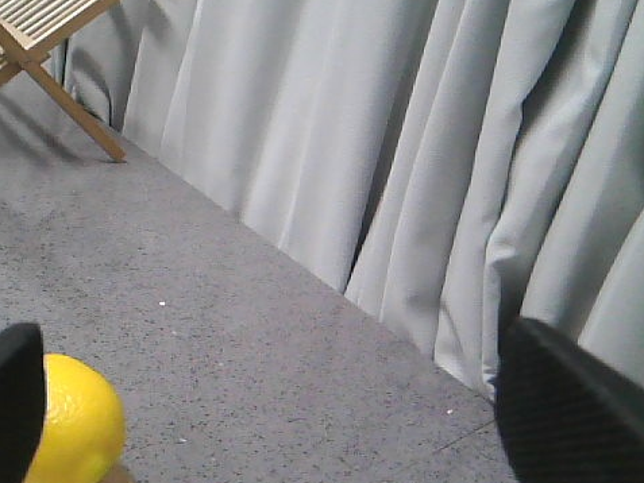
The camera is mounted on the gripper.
Horizontal alignment with the lemon at <81, 443> requires moving which way, left or right? Answer: Looks like left.
Teleop check — nudging the hand 0.4 m forward, would it still be short of the lemon at <81, 443>? (Y/N) Answer: N
